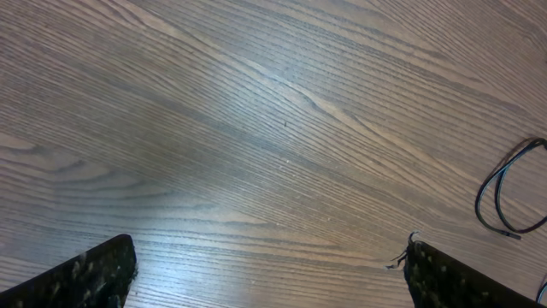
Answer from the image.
Q: What is the distance between the point at 214,152 and the point at 217,286, measured point to point in millimetres? Leave out the unit.
A: 170
Q: Which is further off, the point at 372,186 or the point at 214,152?
A: point at 372,186
Q: How far is the point at 399,77 from where the picture was taken in millimetres? Leave out the unit.
A: 346
Q: Which would the camera see as farther away: the point at 94,217 or the point at 362,273?
A: point at 362,273
